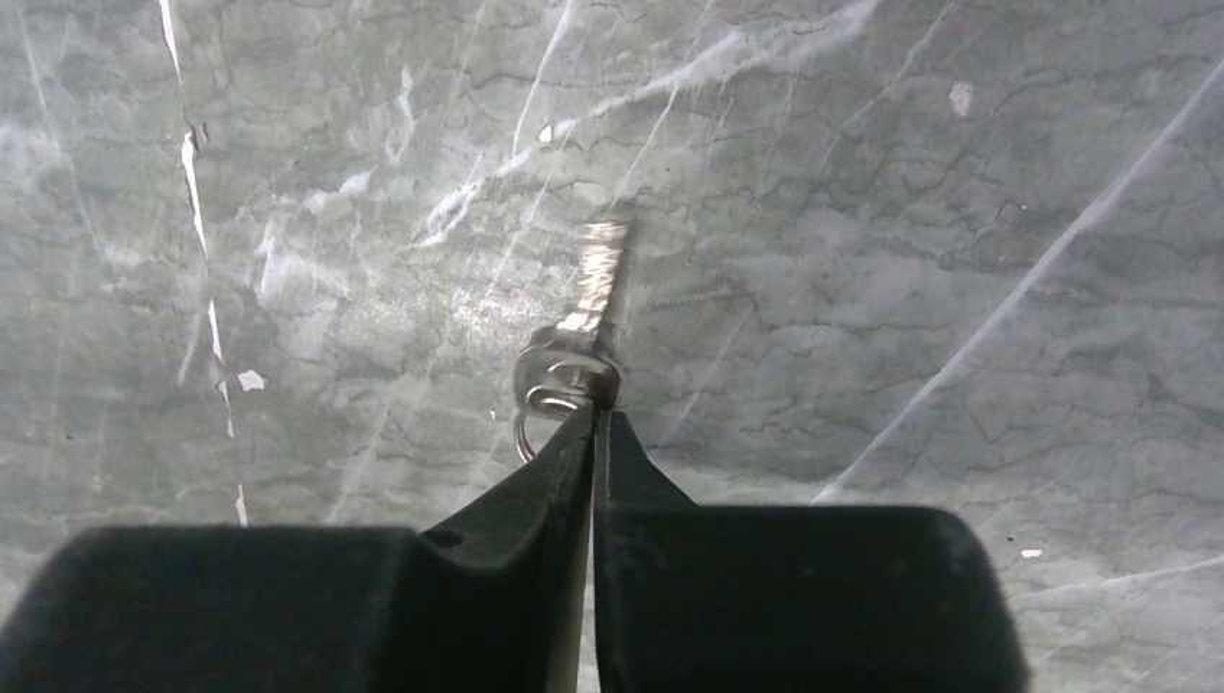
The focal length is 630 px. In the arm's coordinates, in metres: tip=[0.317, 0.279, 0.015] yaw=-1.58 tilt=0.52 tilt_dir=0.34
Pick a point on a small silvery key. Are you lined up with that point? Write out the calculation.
Small silvery key: pixel (567, 371)
Spot straight below the gripper: (602, 414)
Gap right in the image ≈ -0.008 m
Gap up in the image ≈ 0.012 m
Image right, in the arm's axes = (cos(yaw), sin(yaw)) = (cos(-1.58), sin(-1.58)) = (-0.009, -1.000)
Image up, in the arm's axes = (-sin(yaw), cos(yaw)) = (1.000, -0.009)
Move = gap right · image right + gap up · image up = -0.008 · (-0.009, -1.000) + 0.012 · (1.000, -0.009) = (0.012, 0.008) m
Target = tip + move = (0.317, 0.279) + (0.012, 0.008) = (0.329, 0.287) m
Distance to move = √(0.012² + 0.008²) = 0.014 m
Lined up (within 0.02 m)? 0.014 < 0.02, so yes
